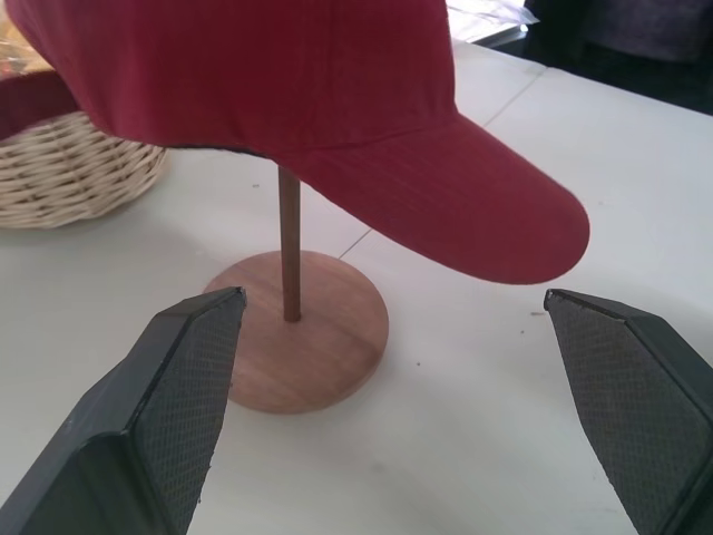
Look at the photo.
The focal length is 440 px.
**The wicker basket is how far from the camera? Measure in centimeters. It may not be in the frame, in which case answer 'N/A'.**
33.6

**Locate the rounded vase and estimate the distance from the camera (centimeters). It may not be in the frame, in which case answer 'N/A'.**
N/A

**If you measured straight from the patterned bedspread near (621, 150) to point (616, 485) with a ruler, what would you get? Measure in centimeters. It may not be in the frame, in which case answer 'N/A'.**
N/A

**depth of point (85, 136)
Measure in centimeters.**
33.5

